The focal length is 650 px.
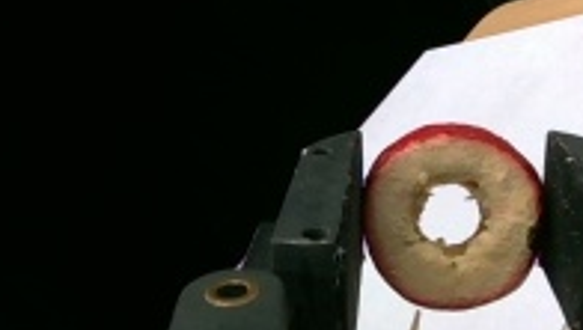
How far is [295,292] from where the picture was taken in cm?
7.4

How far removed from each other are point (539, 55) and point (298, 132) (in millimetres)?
1081

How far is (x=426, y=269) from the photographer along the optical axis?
0.093m

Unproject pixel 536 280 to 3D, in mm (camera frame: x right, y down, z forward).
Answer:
(109, 52, 274)

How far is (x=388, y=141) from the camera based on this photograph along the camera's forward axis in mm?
505

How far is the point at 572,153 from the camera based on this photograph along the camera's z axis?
0.086 meters

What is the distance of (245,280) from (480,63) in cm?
45.8

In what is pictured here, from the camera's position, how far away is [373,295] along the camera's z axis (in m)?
0.359

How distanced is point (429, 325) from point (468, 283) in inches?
8.87

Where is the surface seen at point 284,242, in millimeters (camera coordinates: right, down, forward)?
(0, 9, 73)

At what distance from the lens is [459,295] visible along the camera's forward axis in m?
0.092

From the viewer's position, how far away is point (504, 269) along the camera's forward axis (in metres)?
0.091

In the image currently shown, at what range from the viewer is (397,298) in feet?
1.117
